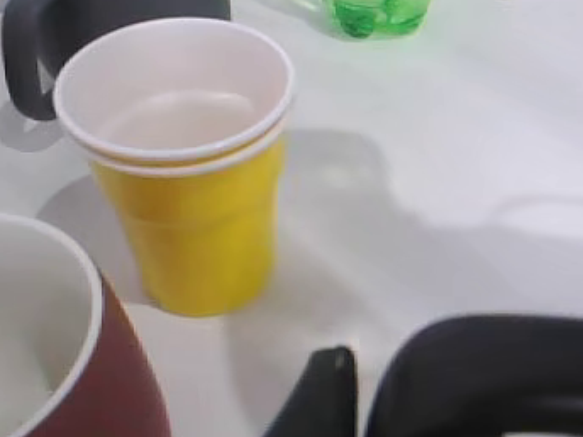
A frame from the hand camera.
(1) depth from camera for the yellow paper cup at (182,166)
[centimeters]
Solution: 23.8 centimeters
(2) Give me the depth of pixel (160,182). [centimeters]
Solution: 24.0 centimeters
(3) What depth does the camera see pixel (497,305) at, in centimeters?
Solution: 29.2 centimeters
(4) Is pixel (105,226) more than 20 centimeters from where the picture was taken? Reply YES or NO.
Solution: YES
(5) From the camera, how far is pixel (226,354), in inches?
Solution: 11.1 inches
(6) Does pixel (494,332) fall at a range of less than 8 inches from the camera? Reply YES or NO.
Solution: YES
